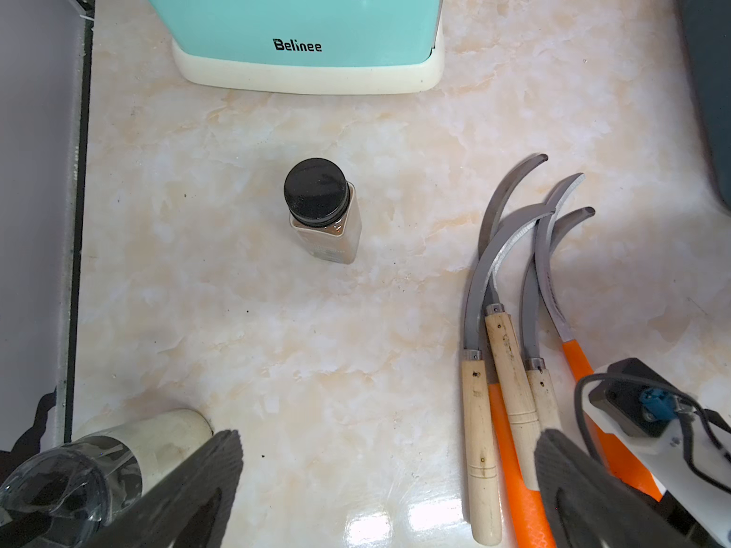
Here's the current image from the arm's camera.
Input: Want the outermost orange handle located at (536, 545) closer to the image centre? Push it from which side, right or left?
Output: right
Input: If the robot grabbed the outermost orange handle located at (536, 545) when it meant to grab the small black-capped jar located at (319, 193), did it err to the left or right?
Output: right
